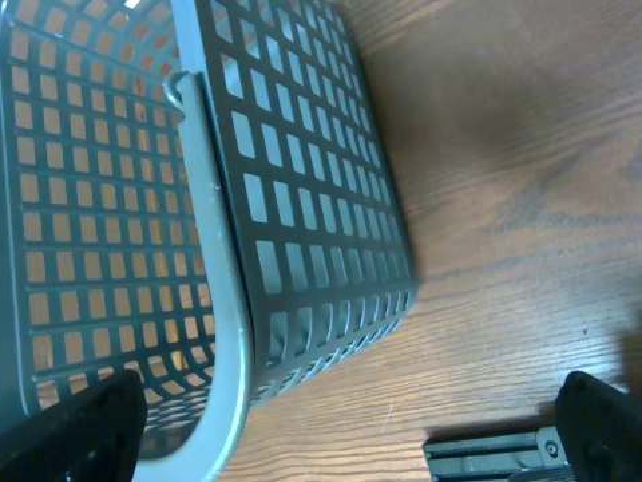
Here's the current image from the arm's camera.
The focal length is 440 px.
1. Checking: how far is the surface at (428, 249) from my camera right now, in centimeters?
around 40.7 centimeters
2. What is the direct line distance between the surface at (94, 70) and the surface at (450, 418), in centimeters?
around 45.4 centimeters
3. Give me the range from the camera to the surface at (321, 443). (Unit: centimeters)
around 47.0 centimeters
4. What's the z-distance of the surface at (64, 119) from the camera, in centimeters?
around 36.7 centimeters
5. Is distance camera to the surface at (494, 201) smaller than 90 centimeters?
yep
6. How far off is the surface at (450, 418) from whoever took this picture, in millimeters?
around 388 millimeters
